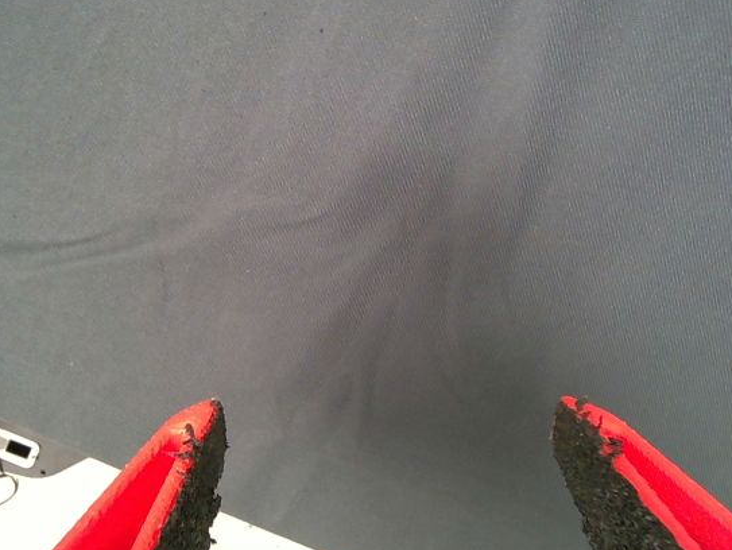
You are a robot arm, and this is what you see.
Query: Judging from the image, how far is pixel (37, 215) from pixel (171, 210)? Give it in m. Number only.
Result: 0.048
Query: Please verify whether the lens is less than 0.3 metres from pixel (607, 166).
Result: yes
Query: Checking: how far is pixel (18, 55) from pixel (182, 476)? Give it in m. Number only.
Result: 0.158
